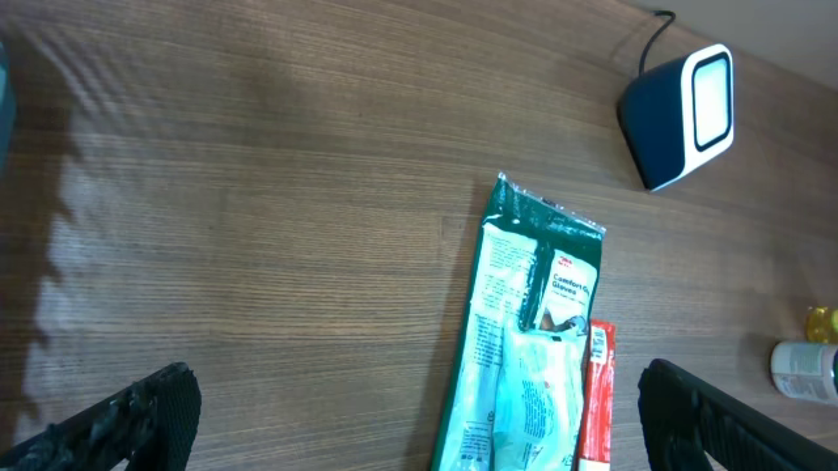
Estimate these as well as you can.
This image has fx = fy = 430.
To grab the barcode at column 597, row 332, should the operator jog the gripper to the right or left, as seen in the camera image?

right

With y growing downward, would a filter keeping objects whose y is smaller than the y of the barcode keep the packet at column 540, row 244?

yes

